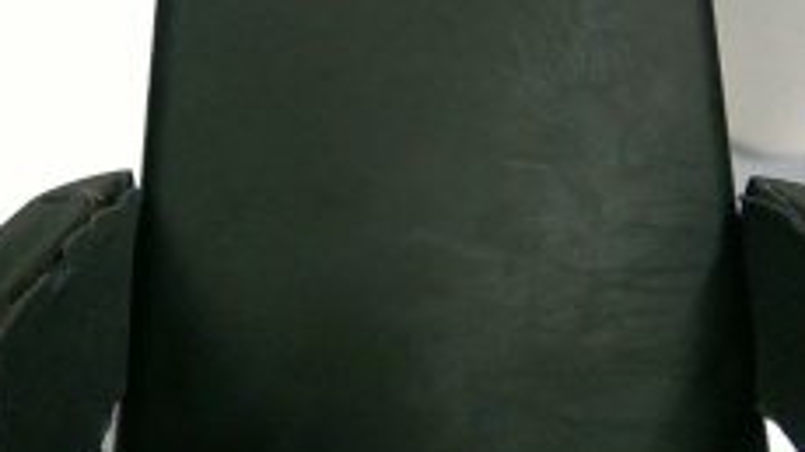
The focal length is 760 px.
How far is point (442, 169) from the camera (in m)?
0.089
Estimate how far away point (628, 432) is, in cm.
8.3
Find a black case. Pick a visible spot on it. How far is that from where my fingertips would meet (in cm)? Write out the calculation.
Where the fingertips would meet: at (431, 207), depth: about 11.2 cm
Black case: at (442, 425), depth: about 8.3 cm
Ahead = object depth - fingertip depth = 8.3 - 11.2 = -2.9 cm
Right of the fingertips: about -0.1 cm
Down from the fingertips: about 2.3 cm
Total distance = sqrt(ahead^2 + right^2 + down^2) = sqrt((-2.9)^2 + (-0.1)^2 + 2.3^2) = 3.7 cm
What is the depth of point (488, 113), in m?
0.091
